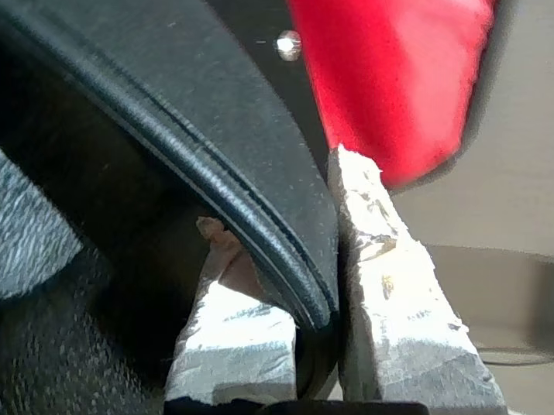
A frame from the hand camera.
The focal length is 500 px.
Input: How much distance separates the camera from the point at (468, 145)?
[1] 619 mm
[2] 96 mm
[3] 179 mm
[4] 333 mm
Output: [4] 333 mm
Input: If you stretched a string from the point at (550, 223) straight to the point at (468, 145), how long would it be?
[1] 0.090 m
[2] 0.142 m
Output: [1] 0.090 m
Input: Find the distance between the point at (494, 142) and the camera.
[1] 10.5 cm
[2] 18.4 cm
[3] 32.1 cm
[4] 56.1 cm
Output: [3] 32.1 cm
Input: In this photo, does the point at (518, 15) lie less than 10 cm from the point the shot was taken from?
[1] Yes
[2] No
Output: [2] No
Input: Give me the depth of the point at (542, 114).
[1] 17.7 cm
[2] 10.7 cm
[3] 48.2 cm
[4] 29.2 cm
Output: [4] 29.2 cm
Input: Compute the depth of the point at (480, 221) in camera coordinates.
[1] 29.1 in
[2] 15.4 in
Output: [2] 15.4 in
